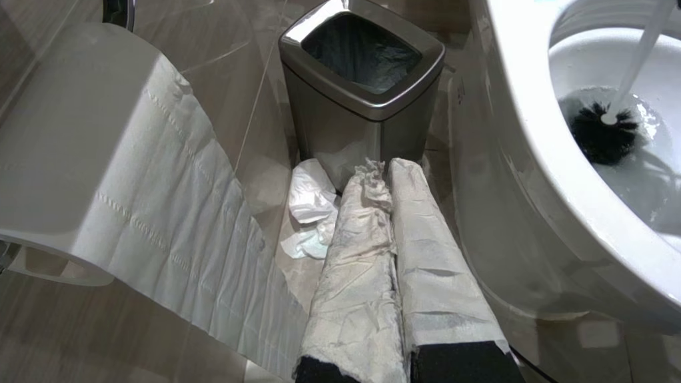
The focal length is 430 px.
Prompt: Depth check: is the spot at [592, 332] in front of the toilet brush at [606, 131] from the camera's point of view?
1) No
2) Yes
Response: 1) No

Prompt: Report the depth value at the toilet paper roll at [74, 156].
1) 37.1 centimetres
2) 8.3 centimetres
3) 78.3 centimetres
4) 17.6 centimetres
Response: 4) 17.6 centimetres

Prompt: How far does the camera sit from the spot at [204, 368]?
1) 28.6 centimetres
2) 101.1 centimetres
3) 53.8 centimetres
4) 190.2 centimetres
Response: 3) 53.8 centimetres

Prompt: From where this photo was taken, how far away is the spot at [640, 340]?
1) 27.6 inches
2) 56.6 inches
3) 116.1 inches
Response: 1) 27.6 inches

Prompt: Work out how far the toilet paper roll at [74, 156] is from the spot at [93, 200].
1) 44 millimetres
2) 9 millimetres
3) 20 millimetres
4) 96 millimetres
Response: 3) 20 millimetres

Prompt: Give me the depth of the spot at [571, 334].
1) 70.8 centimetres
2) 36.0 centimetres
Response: 1) 70.8 centimetres

